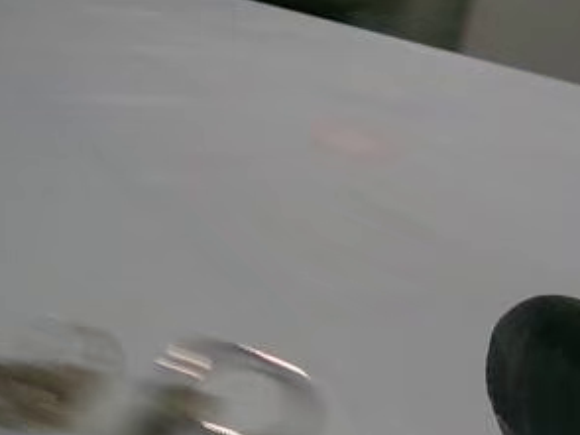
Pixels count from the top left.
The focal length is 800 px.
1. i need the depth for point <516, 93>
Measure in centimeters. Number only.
72.9
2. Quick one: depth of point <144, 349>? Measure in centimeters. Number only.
23.6
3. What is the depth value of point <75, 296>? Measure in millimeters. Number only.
255
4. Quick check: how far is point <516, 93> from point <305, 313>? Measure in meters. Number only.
0.505
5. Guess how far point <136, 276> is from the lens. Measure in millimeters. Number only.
278
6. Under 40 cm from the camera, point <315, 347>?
yes
